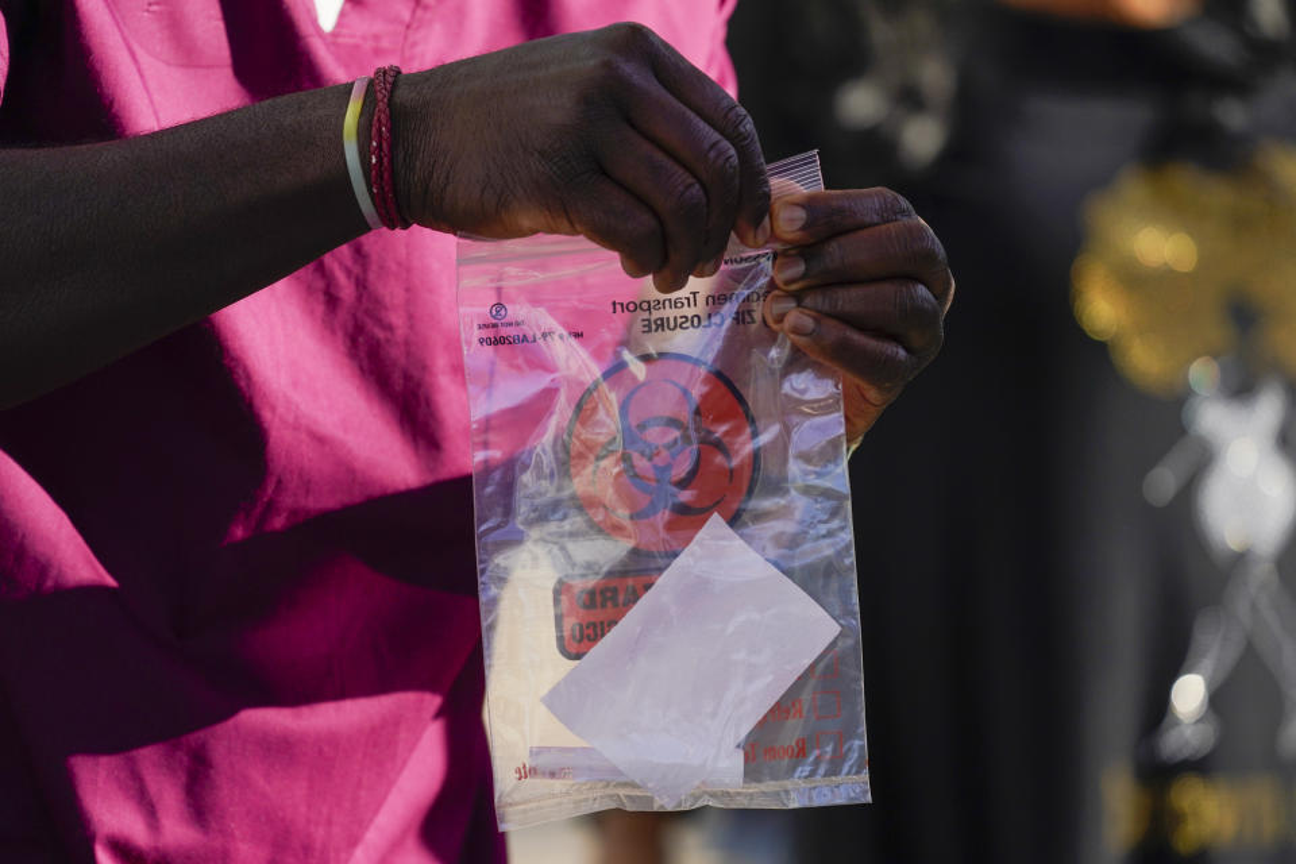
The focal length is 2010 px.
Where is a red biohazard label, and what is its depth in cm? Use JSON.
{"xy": [662, 450], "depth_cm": 80.8}
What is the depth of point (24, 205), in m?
0.704
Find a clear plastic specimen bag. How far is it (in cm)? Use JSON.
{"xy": [659, 537], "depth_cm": 80.4}
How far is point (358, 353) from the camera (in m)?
0.849
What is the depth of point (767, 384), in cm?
81.5
